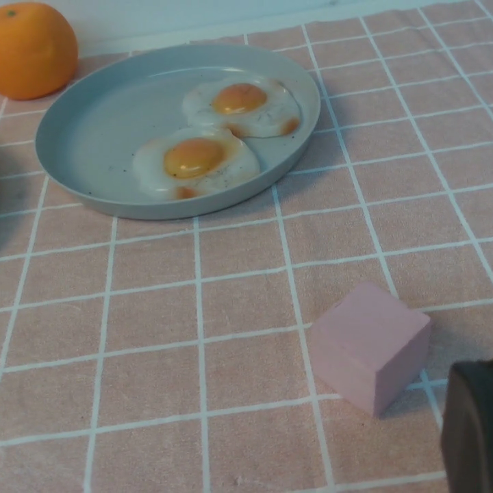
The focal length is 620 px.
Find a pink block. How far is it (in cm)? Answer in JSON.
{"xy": [370, 346], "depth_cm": 23.8}
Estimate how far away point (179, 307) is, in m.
0.313
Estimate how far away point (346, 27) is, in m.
0.507
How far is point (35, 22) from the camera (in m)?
0.455
